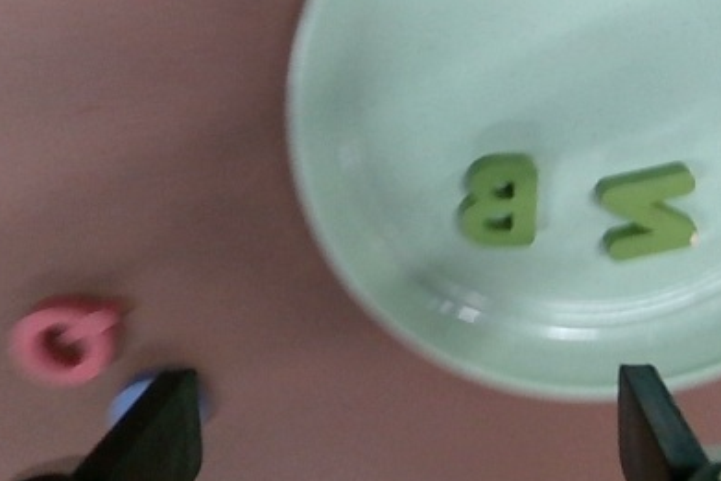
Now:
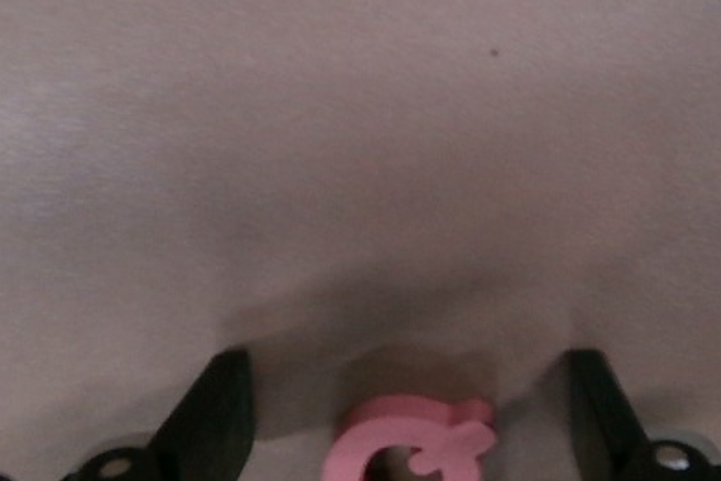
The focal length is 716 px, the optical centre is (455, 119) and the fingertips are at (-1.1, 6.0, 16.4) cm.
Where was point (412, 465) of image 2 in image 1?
[65, 335]
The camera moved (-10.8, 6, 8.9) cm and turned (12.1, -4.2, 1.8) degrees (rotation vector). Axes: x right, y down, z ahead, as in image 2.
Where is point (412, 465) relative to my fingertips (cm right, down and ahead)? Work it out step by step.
Match in image 1: (65, 335)
Lens distortion: small
With the camera's turn undone = (65, 335) rotated by (-12.1, 4.2, -1.8) degrees = (108, 514)
Disparity in x = 108 - 412 = -304 px
Pixels from centre = 108 - 455 = -347 px
Depth = (focal length · move right - pixels from centre · move ahead) / disparity = (716 · (-10.8) - (-347) · 8.9) / (-304) = (-7732.8 - (-3088.3)) / (-304) = -4644.5 / (-304) = 15.3 cm
Right of the camera = (x - centre x) · depth / focal length = (412 - 455) · 15.3 / 716 = -0.9 cm
Down from the camera = (y - centre y) · depth / focal length = (465 - 119) · 15.3 / 716 = 7.4 cm
From the fingertips = (right, down, depth) - fingertips = (-0.9, 7.4, 15.3) - (-1.1, 6.0, 16.4) = (0.2, 1.4, -1.1) cm
Between the fingers? maybe
